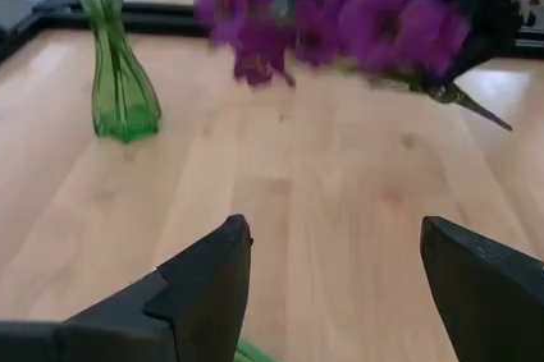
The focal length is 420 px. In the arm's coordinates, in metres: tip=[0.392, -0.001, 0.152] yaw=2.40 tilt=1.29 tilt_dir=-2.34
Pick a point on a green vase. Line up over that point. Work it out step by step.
Green vase: pixel (123, 97)
Going straight down, the gripper lands: below the image
Offset right in the image ≈ -0.163 m
Offset up in the image ≈ 0.264 m
Image right, in the arm's axes = (cos(yaw), sin(yaw)) = (cos(2.40), sin(2.40)) = (-0.737, 0.675)
Image up, in the arm's axes = (-sin(yaw), cos(yaw)) = (-0.675, -0.737)
Move = offset right * image right + offset up * image up = -0.163 * (-0.737, 0.675) + 0.264 * (-0.675, -0.737) = (-0.058, -0.305) m
Goal = tip + move = (0.392, -0.001) + (-0.058, -0.305) = (0.334, -0.306) m
Length of the move = sqrt((-0.058)^2 + (-0.305)^2) = 0.310 m
Lined up before moving (within 0.02 m)? 0.310 >= 0.02, so no
